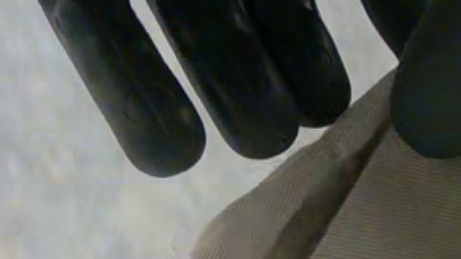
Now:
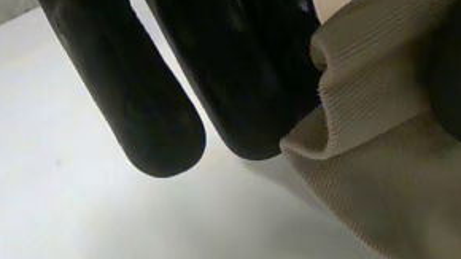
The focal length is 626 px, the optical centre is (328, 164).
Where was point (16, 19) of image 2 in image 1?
out of view
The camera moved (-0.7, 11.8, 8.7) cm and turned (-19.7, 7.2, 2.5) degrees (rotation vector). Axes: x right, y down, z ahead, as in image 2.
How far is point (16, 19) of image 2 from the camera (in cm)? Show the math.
In image 1: out of view, so can't triangulate
Depth by eye ≈ 58.8 cm
